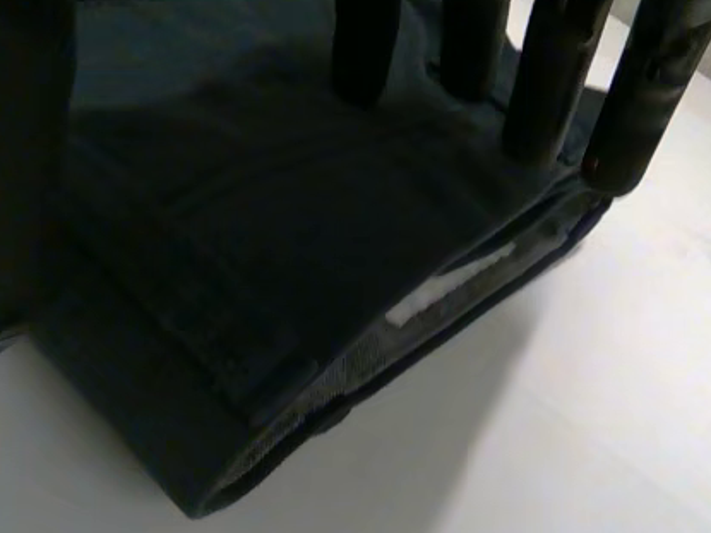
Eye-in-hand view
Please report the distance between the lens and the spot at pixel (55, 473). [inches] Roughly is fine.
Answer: The depth is 4 inches.
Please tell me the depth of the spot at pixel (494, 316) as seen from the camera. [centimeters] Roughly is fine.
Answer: Somewhere near 19 centimeters.
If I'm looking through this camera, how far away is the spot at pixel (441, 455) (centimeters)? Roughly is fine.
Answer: I'd estimate 15 centimeters.
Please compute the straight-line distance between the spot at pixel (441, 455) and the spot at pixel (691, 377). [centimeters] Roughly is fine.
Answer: Just about 11 centimeters.
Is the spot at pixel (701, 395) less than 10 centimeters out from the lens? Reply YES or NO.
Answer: NO
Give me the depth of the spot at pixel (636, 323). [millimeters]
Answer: It's 226 millimeters away.
